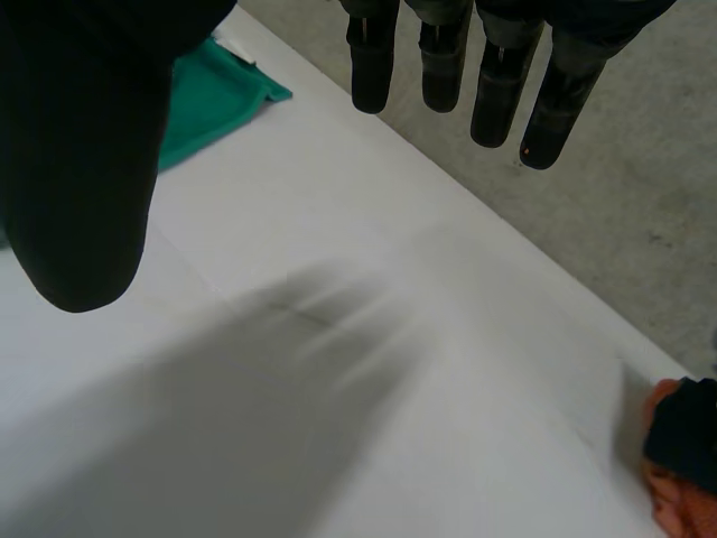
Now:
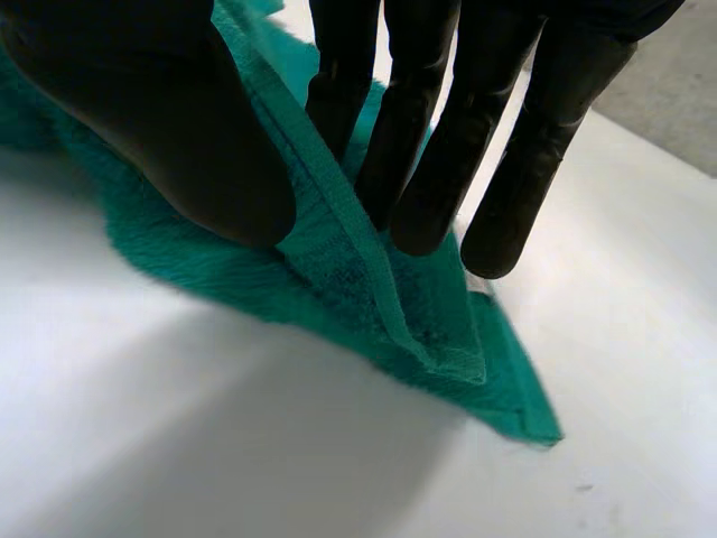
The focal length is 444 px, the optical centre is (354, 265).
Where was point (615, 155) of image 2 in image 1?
[501, 256]
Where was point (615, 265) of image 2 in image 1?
[488, 374]
